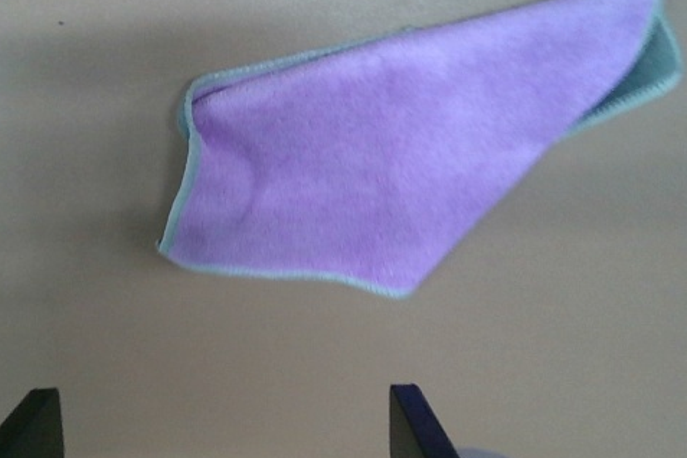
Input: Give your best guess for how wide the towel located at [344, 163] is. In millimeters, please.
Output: I'd put it at 125 millimeters.
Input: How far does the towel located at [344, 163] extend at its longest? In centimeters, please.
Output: That's around 24.0 centimeters.
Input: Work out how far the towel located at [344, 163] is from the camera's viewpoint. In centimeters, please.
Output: It's 29.2 centimeters away.
